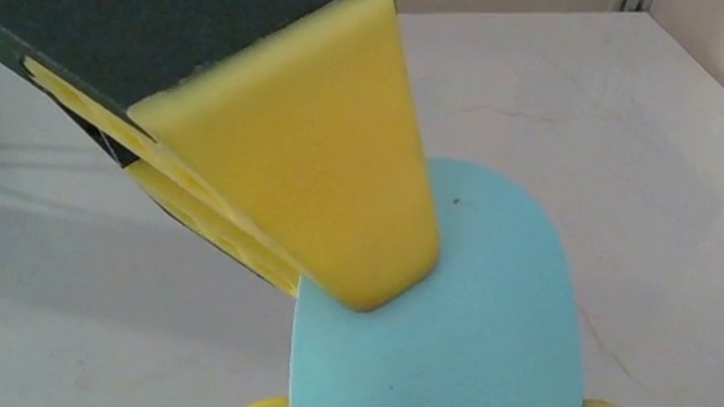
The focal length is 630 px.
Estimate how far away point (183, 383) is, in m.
0.34
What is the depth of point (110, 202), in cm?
43.4
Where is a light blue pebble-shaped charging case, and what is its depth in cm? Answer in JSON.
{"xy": [438, 399], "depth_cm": 8.0}
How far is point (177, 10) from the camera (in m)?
0.06
